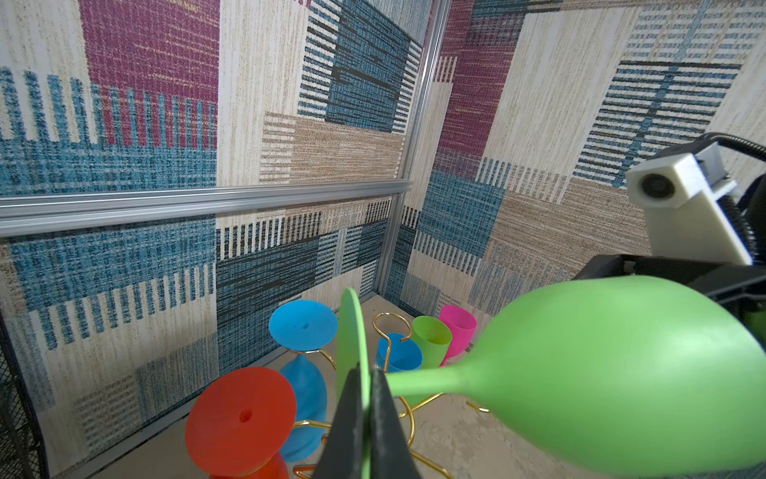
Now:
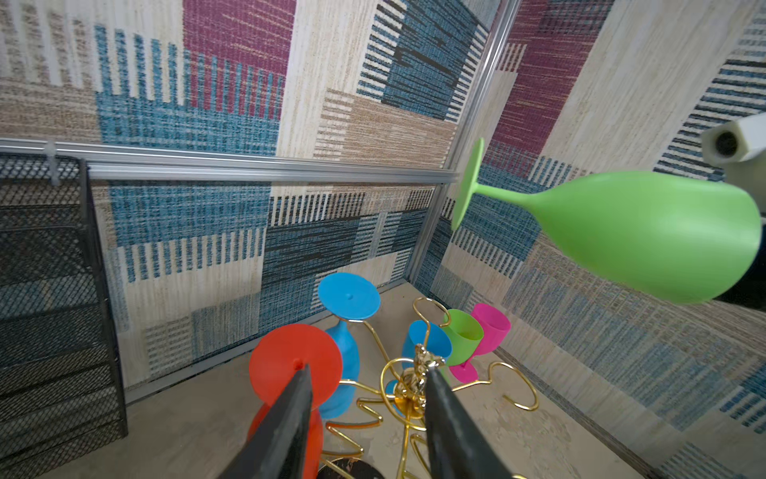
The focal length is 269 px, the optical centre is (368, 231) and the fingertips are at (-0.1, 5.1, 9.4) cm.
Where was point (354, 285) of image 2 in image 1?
[309, 312]
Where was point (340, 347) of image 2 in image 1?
[295, 386]
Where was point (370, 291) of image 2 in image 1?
[326, 317]
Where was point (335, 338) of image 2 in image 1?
[290, 375]
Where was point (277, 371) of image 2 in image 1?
[219, 429]
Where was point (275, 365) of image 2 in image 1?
[217, 423]
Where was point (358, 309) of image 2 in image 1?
[314, 339]
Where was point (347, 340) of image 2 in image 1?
[307, 373]
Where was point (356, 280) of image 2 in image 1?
[311, 307]
